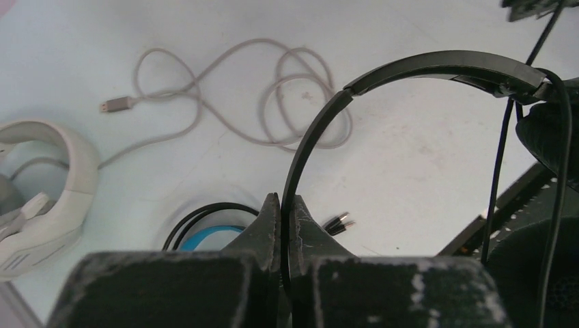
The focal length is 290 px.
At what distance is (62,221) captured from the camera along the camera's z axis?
361 millimetres

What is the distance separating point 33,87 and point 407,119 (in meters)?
0.556

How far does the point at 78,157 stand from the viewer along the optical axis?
0.376m

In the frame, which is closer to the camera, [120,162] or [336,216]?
[336,216]

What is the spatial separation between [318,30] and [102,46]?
324 millimetres

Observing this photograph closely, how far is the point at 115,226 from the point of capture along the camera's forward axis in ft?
1.371

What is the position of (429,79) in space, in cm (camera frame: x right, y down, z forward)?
(18.2, -11.3, 38.7)

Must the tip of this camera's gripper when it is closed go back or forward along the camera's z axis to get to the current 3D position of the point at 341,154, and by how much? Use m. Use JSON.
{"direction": "forward", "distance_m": 0.243}

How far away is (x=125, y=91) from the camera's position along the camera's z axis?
1.409 ft

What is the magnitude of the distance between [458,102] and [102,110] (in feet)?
1.634

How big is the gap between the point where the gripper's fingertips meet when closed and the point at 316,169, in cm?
24.8

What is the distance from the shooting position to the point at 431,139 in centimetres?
38.2

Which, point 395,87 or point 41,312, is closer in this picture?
point 395,87

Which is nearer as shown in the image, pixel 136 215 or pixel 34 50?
pixel 136 215

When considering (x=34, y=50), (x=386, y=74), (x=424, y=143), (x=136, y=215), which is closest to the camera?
(x=386, y=74)

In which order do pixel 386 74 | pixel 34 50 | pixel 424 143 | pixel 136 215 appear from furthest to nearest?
pixel 34 50 > pixel 136 215 > pixel 424 143 > pixel 386 74

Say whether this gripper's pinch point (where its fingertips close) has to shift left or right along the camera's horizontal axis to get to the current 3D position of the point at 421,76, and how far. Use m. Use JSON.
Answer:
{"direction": "right", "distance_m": 0.054}

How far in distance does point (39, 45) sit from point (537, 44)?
2.328ft

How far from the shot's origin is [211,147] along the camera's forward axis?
0.411 m

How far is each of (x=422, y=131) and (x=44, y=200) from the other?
0.478 m

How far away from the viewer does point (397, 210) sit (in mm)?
381

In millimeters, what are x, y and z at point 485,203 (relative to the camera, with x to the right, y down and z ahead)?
(246, 49, 371)

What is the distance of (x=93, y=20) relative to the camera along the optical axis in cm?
44.3

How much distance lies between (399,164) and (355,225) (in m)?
0.098

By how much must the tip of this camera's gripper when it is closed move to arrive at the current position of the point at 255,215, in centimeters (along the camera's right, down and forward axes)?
(-4.6, 5.1, 24.5)

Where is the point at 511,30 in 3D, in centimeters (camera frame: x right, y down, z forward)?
(28.9, -17.6, 38.1)

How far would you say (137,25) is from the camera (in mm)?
435
